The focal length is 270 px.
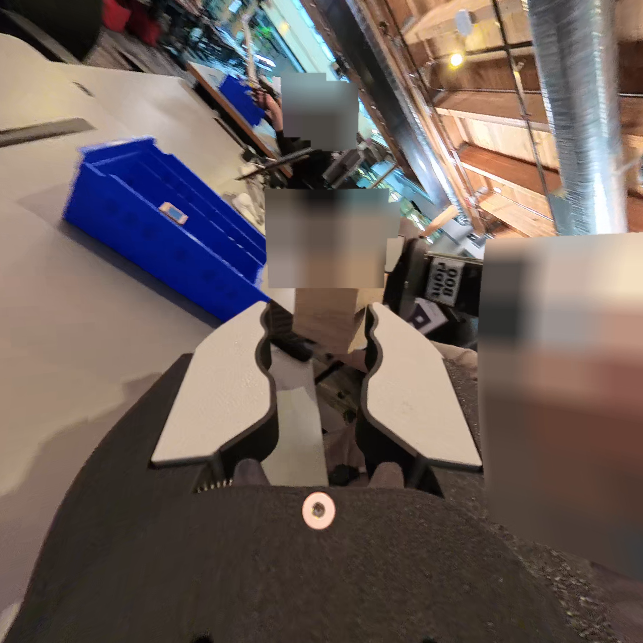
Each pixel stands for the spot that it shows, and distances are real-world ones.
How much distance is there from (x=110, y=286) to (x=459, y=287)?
40.8cm

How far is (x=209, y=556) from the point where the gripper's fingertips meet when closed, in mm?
112

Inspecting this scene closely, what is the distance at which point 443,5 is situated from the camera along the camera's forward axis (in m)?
3.460

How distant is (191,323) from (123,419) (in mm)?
380

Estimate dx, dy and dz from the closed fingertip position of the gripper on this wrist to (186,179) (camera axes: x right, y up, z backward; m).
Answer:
(-0.252, 0.259, -0.362)

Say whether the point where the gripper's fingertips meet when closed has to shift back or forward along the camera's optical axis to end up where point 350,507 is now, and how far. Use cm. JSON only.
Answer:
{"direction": "back", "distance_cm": 9.4}

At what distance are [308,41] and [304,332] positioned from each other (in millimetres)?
6964

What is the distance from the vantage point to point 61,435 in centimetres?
22.8

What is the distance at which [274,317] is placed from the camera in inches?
23.27

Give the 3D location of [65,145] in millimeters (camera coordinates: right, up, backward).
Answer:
(-416, 285, -437)

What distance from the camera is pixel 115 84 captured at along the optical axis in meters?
0.793

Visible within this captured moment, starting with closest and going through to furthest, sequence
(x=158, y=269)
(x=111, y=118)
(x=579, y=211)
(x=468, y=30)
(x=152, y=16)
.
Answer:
(x=158, y=269), (x=111, y=118), (x=579, y=211), (x=468, y=30), (x=152, y=16)

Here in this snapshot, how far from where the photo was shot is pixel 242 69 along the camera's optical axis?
457.9 centimetres

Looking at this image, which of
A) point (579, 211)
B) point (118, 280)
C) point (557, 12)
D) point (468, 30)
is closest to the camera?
point (118, 280)

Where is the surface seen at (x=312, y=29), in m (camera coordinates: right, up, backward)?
(-0.158, 5.186, -4.788)

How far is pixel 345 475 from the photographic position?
0.436m

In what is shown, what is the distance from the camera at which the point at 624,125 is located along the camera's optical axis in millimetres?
2396

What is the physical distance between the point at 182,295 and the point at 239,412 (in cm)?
42.4

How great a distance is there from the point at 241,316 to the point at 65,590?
82 millimetres

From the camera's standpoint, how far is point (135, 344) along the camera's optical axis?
1.072 ft

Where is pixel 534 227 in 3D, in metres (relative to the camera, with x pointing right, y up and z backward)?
(3.708, 1.642, -4.700)

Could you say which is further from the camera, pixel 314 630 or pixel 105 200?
pixel 105 200

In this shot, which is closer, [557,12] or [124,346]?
[124,346]

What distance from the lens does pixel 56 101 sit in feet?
1.601

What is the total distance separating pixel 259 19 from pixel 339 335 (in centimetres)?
702.9

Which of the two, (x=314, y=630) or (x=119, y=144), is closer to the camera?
(x=314, y=630)

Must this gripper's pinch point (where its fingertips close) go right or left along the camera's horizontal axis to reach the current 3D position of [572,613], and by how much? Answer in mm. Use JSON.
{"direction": "right", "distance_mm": 40}
